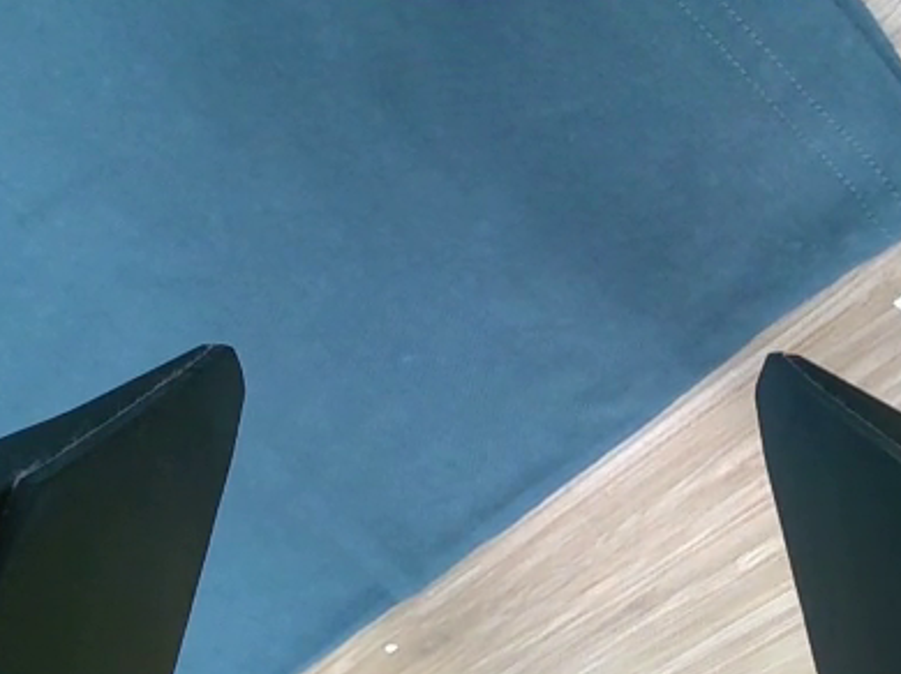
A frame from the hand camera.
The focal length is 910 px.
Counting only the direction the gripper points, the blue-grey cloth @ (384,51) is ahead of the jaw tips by 0.08 m.
